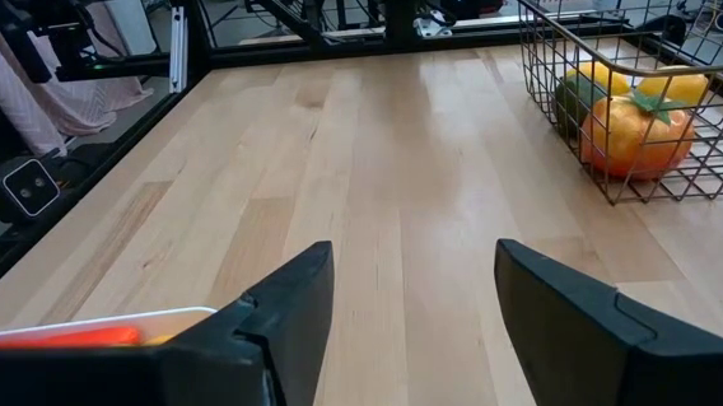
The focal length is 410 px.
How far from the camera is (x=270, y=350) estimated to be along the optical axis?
0.189 feet

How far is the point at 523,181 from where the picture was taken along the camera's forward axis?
0.379 m

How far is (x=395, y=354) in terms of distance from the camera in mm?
243

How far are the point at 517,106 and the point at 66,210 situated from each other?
0.517 metres

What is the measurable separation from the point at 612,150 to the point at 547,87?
0.220 m

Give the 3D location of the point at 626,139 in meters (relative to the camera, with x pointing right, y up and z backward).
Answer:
(0.221, 0.053, -0.335)

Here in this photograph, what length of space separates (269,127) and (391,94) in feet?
0.590

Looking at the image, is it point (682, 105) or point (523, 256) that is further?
point (682, 105)

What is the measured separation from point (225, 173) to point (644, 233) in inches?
15.04

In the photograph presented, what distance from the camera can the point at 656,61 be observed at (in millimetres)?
538

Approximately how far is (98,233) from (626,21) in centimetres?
82.9

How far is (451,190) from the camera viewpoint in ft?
1.236

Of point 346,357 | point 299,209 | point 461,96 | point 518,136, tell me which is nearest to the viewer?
point 346,357

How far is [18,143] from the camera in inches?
105.63

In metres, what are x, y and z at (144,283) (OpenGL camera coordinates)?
(-0.160, -0.059, -0.307)

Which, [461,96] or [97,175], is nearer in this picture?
[97,175]

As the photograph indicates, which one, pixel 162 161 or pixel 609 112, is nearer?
pixel 609 112

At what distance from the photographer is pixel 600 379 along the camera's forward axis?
6.1 centimetres

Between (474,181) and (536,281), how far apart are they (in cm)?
31.3

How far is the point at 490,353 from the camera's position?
0.782 feet

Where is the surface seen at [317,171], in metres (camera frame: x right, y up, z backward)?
(-0.044, 0.032, -0.420)

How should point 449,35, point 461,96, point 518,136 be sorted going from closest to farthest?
point 518,136, point 461,96, point 449,35

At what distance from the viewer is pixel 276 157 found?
45.2 cm
